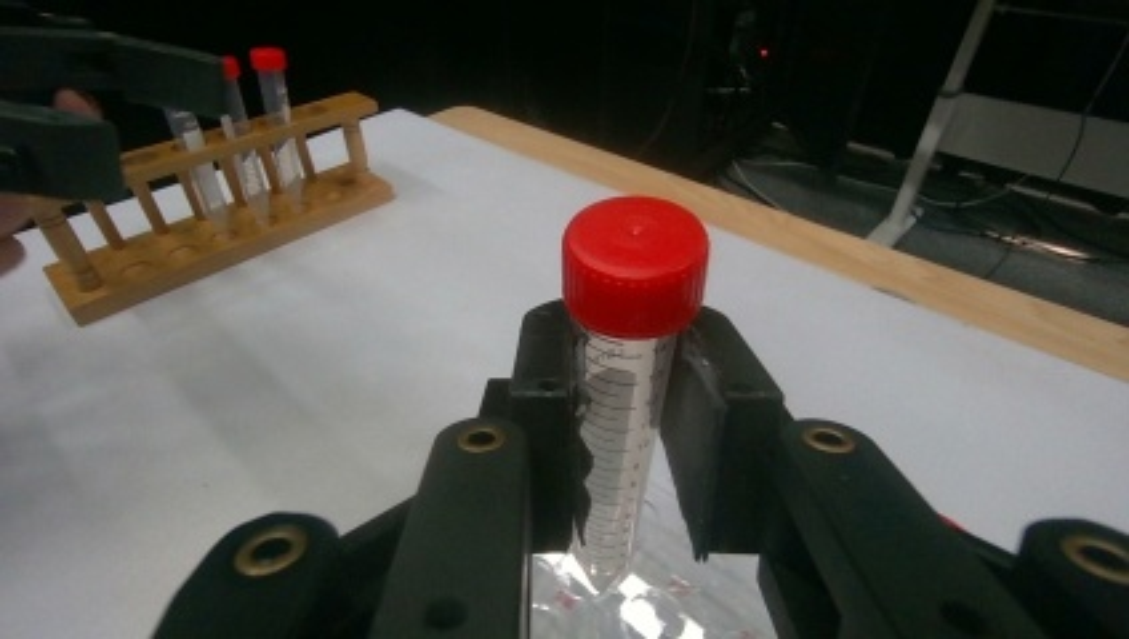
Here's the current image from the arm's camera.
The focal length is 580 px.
The segment joining the red cap at (637, 243) and the wooden rack at (107, 278) has a length of 446 mm.
The physical width of the red cap at (637, 243) comes out to 17 mm.
